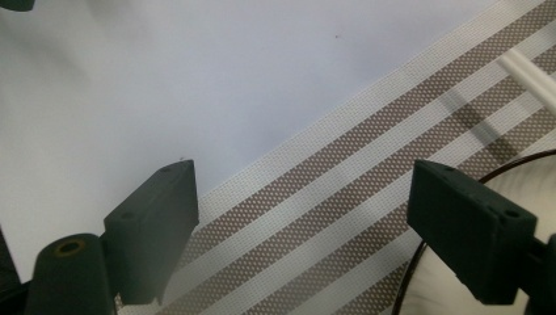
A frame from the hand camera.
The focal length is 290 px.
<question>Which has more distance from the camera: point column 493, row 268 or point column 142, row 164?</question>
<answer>point column 142, row 164</answer>
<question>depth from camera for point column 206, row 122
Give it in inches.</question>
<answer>6.2 inches</answer>
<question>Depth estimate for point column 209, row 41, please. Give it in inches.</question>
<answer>6.7 inches</answer>
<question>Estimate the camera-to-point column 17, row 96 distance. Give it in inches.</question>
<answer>6.8 inches</answer>
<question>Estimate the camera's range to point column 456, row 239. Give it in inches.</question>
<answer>2.9 inches</answer>
